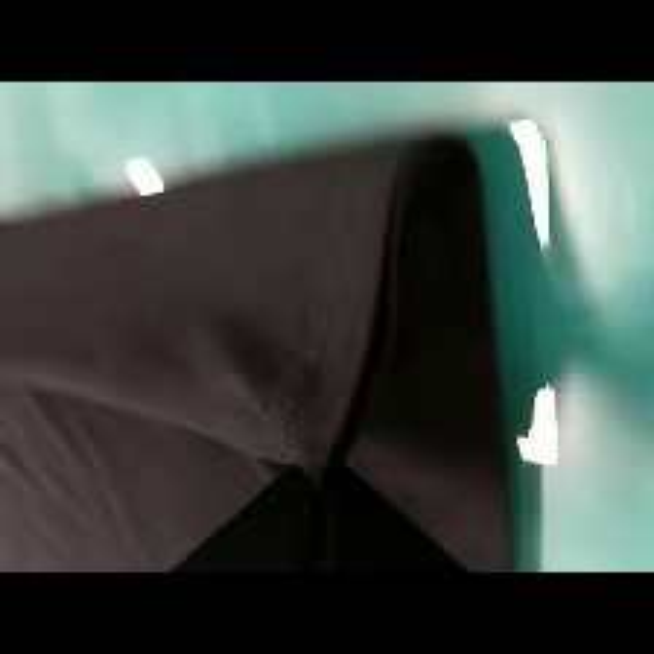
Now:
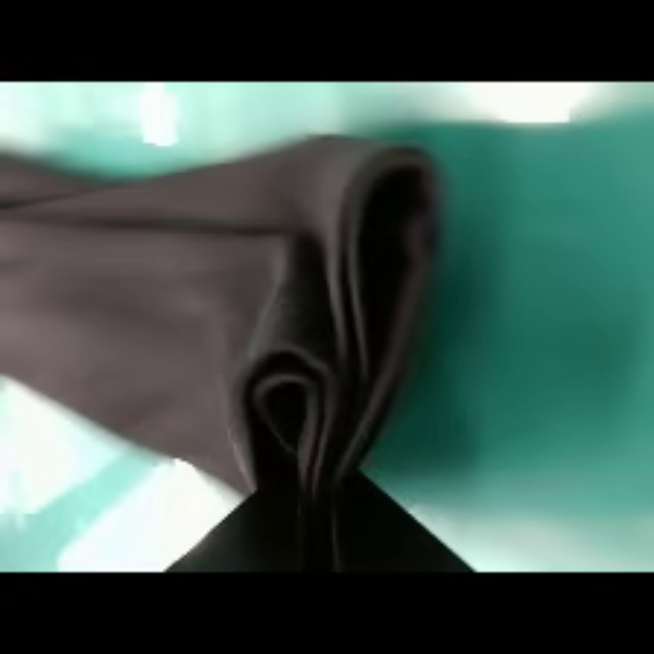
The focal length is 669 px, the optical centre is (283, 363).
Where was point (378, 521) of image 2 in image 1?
on the gripper
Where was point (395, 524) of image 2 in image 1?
on the gripper
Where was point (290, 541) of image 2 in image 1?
on the gripper
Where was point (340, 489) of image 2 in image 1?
on the gripper
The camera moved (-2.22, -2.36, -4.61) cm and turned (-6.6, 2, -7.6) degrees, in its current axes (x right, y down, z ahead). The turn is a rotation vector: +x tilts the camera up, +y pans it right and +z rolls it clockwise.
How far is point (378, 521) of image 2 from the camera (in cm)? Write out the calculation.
Same point in image 1: it moves with the camera, so can't triangulate
Depth ≈ 12.2 cm
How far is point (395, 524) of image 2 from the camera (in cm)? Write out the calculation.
Same point in image 1: it moves with the camera, so can't triangulate
Depth ≈ 12.1 cm
